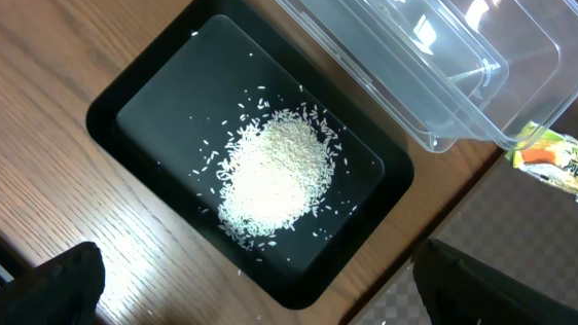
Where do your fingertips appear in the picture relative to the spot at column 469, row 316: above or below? Above.
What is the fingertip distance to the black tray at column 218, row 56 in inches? About 11.2 inches.
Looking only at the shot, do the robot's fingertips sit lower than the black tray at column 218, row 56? Yes.
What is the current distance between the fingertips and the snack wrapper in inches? roughly 16.3 inches
